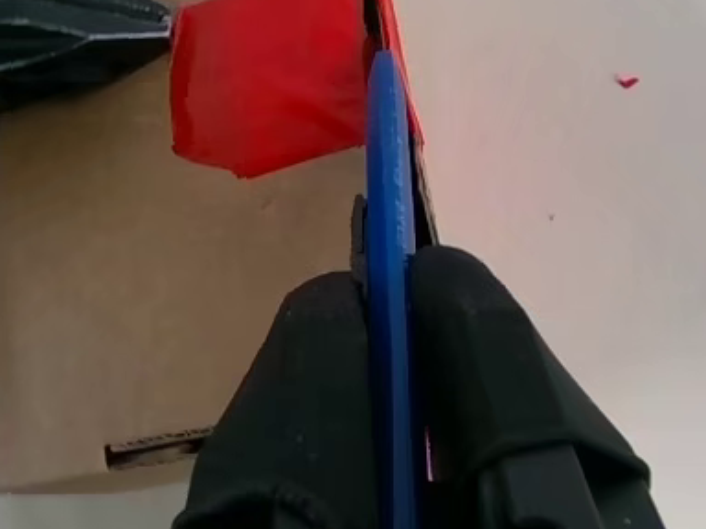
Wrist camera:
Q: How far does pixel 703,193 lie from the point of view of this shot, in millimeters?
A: 178
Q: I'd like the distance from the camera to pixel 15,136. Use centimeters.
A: 14.7
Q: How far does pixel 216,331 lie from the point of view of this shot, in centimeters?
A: 12.3
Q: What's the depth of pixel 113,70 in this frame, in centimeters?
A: 14.3
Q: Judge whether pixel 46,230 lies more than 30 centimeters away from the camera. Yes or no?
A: no
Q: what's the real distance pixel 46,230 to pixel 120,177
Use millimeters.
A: 18
